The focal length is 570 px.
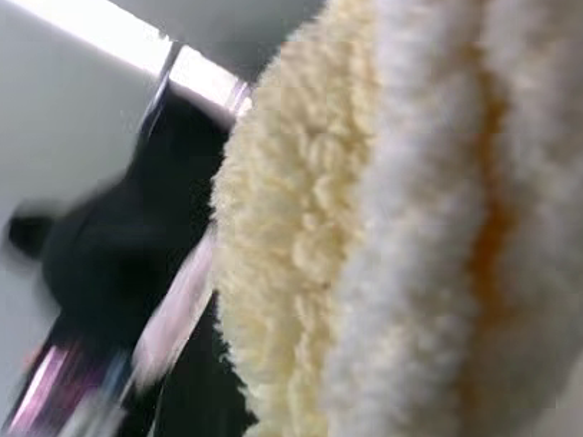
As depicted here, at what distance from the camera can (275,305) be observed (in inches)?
2.45

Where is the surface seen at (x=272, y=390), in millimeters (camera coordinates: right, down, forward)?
(-2, 18, 61)

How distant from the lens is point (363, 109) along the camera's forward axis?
6.2 centimetres

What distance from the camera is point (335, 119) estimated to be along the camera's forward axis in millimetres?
63

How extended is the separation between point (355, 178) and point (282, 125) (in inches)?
0.43

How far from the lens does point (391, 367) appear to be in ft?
0.189

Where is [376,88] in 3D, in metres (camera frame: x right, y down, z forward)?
(0.009, -0.014, 0.062)

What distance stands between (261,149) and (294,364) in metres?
0.025

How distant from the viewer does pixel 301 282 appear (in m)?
0.062

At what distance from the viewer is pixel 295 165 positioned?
2.53 inches

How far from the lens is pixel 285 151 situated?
0.065 m

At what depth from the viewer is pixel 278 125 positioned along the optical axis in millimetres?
66

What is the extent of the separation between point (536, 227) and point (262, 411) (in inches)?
1.36

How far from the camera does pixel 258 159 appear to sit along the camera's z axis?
0.218 feet

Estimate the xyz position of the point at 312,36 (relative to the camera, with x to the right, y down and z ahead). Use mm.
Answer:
(3, -22, 68)
